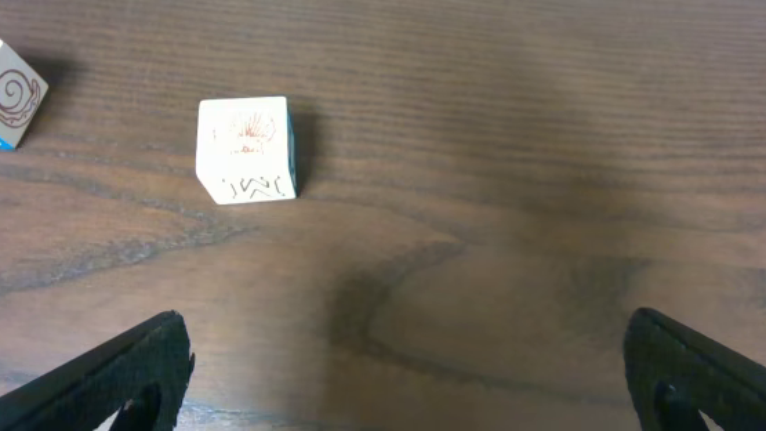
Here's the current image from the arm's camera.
Next target the block at column 4, row 87: what gripper-frame move gets the fingertips there?

Left: 143 mm, then up: 35 mm, then forward: 86 mm.

